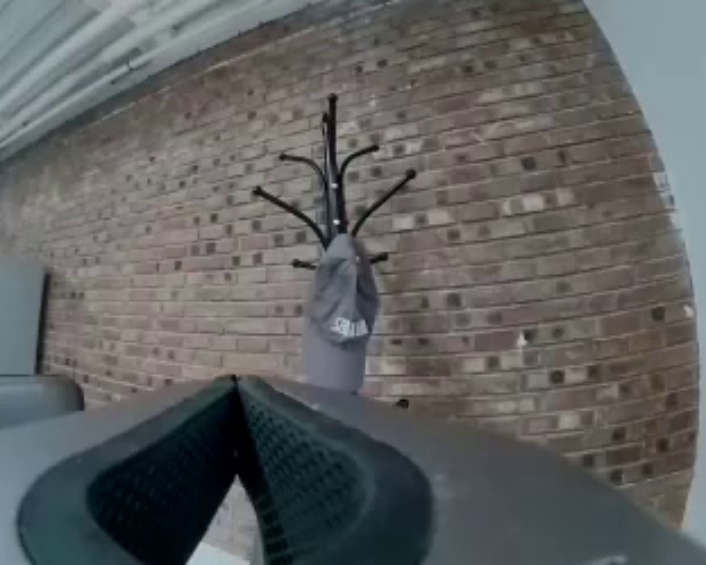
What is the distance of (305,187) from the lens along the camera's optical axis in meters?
1.14

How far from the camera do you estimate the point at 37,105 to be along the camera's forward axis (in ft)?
4.23

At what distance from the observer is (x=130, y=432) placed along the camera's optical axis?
0.07 meters

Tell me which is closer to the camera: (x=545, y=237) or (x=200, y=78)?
(x=545, y=237)

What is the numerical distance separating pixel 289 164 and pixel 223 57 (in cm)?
72.0

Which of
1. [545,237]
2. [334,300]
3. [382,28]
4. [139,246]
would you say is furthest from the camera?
[139,246]

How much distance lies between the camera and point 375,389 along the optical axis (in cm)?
105.3

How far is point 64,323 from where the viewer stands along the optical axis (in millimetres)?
1372

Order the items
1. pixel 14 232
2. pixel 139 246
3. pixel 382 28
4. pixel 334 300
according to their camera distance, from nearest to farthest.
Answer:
pixel 334 300
pixel 382 28
pixel 139 246
pixel 14 232

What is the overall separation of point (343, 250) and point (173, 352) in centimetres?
92.9

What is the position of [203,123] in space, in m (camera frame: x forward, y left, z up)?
(1.267, 0.624, 0.686)

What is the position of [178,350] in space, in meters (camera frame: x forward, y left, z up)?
(1.204, 0.643, -0.287)

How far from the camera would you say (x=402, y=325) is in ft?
3.44

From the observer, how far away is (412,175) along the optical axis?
2.496ft

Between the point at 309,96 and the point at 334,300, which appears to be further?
the point at 309,96

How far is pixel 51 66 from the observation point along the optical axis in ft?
3.47

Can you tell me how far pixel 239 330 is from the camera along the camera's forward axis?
115.5cm

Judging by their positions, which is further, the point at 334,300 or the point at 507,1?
the point at 507,1

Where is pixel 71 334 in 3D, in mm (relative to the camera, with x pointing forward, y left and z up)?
(1354, 1365, -341)

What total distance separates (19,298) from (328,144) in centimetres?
174.7

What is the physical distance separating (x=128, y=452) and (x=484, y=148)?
45.26 inches

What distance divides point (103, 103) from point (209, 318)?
1561mm

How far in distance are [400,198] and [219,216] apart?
2.186 ft
